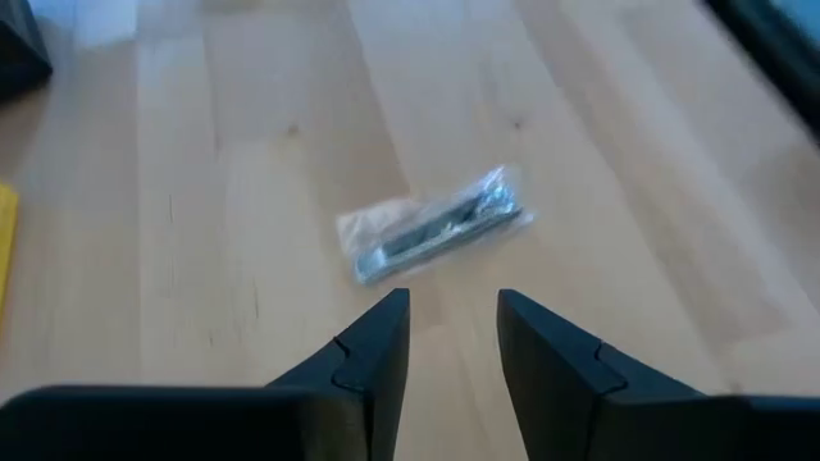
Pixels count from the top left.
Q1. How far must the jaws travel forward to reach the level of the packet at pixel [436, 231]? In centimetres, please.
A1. About 8 centimetres, forward only.

